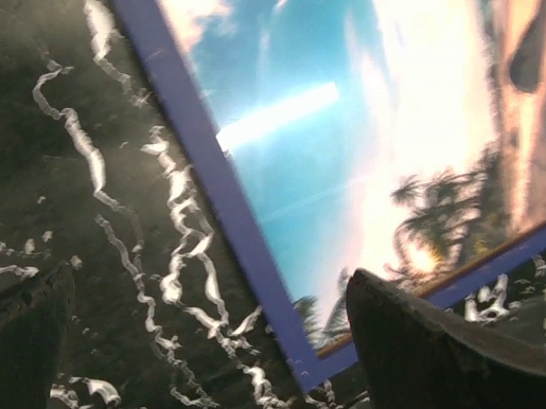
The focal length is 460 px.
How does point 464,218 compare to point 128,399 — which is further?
point 464,218

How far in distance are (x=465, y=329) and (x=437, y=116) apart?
254 millimetres

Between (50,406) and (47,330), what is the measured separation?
0.713 ft

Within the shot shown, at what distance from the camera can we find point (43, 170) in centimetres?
24.0

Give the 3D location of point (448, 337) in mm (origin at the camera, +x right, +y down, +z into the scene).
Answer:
(33, 26, 92)

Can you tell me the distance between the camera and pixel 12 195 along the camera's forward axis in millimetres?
238

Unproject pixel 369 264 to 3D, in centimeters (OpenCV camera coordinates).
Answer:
(7.0, 4.5, 34.9)

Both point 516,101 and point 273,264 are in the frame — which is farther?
point 516,101

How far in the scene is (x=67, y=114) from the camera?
0.236 m

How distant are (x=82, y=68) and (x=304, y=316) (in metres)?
0.226

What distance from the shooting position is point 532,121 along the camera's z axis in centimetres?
36.3

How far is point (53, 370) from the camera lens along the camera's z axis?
12.7 cm

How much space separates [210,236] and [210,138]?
0.065 metres

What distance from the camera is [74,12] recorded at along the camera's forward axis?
223 mm

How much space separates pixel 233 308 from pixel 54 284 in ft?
0.672

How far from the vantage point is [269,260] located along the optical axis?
1.033ft

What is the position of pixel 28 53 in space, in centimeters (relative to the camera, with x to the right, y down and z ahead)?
(-12.4, -7.7, 22.0)

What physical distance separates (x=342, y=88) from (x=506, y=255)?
0.220 m

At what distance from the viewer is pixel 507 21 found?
12.69 inches

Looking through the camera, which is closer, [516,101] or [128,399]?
[128,399]

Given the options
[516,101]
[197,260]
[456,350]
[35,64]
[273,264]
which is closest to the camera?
[456,350]

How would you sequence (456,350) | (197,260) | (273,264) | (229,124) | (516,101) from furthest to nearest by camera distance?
(516,101) → (273,264) → (197,260) → (229,124) → (456,350)

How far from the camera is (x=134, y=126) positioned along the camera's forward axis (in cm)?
25.3
